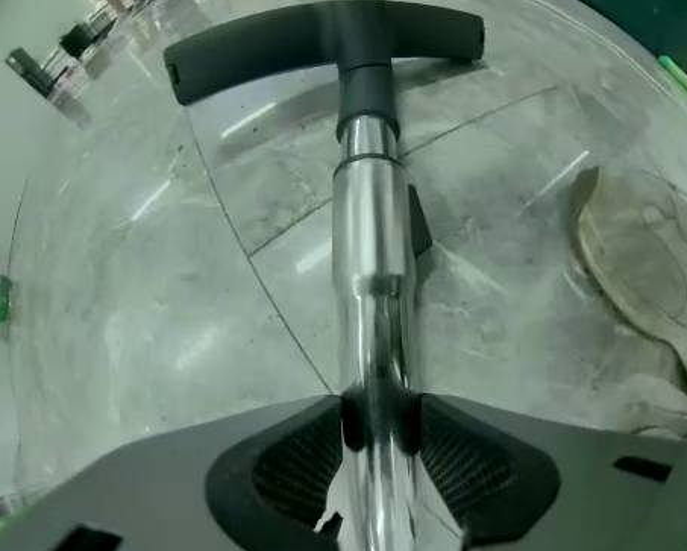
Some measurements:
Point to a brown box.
I can't answer that: there isn't a brown box in the photo.
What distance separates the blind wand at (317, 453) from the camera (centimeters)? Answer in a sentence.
I can't tell, because I don't see any blind wand.
